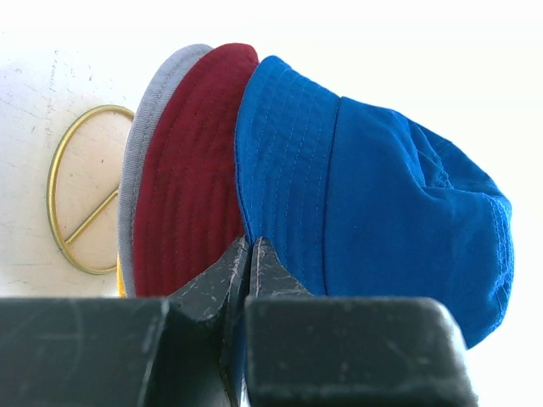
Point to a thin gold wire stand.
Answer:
(92,219)

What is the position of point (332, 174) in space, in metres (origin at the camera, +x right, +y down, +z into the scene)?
(0.036, -0.017, 0.178)

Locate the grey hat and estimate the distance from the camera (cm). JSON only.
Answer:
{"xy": [140, 144], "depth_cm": 15.6}

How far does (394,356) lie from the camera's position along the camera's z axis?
3.0cm

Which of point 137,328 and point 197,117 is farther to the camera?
point 197,117

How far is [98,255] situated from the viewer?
0.916 ft

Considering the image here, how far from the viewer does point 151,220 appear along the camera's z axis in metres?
0.15

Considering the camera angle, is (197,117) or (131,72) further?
(131,72)

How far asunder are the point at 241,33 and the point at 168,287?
1.788 ft

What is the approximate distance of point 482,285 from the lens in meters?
0.17

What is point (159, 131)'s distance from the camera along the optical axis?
0.524 feet

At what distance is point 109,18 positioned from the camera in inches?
10.33

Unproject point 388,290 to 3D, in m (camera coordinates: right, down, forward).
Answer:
(0.063, 0.043, 0.169)

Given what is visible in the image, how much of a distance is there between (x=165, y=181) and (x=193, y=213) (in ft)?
0.07

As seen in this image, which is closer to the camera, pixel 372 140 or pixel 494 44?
pixel 372 140

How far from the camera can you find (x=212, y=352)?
6.7cm

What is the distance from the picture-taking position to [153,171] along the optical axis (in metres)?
0.16

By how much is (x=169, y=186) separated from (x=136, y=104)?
0.618ft

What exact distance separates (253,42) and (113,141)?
0.51 m
